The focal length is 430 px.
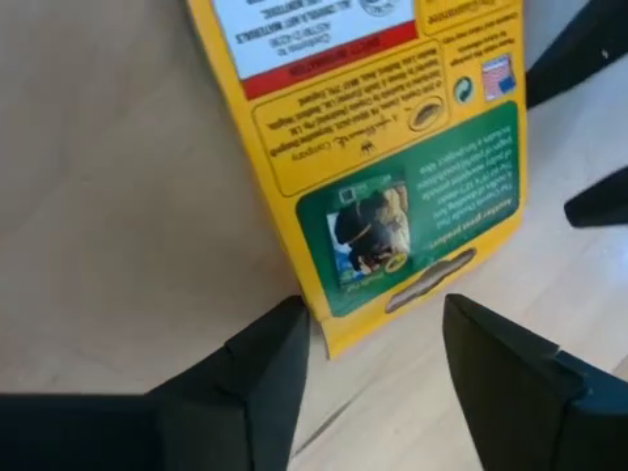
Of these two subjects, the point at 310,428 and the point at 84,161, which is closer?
the point at 84,161

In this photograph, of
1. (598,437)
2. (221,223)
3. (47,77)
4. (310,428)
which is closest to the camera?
(598,437)

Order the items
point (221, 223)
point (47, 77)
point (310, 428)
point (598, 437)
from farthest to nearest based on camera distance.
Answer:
point (310, 428) > point (221, 223) > point (47, 77) > point (598, 437)

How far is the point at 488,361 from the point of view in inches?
3.03

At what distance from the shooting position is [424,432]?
0.148 metres

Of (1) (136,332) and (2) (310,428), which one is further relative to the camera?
(2) (310,428)

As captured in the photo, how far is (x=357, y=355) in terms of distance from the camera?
120 mm

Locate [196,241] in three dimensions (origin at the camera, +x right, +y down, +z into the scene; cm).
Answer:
(-2.4, 0.1, 8.9)

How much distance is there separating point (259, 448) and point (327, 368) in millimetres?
54

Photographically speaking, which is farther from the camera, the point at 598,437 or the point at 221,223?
the point at 221,223

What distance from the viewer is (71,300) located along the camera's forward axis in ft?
0.270

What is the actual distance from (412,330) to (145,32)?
0.101 m

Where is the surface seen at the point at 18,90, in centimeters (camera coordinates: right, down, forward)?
(-4.6, -2.3, 6.8)

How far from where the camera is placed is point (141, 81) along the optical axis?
0.075m

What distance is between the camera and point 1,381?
8.2cm

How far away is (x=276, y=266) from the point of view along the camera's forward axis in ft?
0.324

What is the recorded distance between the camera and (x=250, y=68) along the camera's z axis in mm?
74

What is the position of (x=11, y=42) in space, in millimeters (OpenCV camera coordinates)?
(-46, -29, 66)

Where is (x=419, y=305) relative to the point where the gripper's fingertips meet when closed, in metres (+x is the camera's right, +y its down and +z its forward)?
(0.015, 0.000, 0.014)

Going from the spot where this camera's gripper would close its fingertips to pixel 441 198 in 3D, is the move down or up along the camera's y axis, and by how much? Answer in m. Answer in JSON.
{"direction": "up", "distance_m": 0.029}

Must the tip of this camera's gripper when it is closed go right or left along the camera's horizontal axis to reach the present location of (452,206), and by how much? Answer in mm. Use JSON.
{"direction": "right", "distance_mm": 19}

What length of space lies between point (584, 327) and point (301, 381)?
0.467ft

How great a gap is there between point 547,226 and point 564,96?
0.042 m

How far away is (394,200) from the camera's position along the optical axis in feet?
0.313

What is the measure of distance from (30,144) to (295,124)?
4.4 cm

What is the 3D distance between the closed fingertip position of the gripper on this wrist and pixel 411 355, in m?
0.031

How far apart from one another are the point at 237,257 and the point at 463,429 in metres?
0.121
